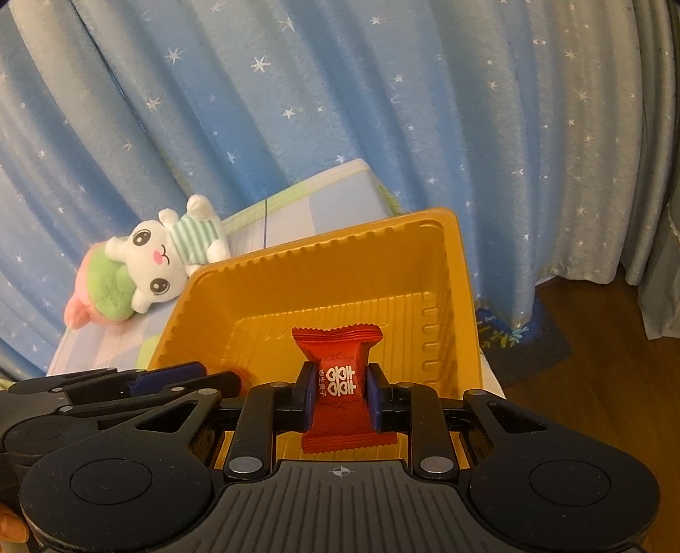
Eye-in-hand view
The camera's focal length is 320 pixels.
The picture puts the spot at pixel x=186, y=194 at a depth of 23.2 inches.
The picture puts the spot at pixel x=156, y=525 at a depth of 1.3 inches.
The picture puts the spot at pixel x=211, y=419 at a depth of 3.0 inches.
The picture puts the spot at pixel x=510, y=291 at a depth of 34.7 inches.
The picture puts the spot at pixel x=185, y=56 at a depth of 18.0 inches.
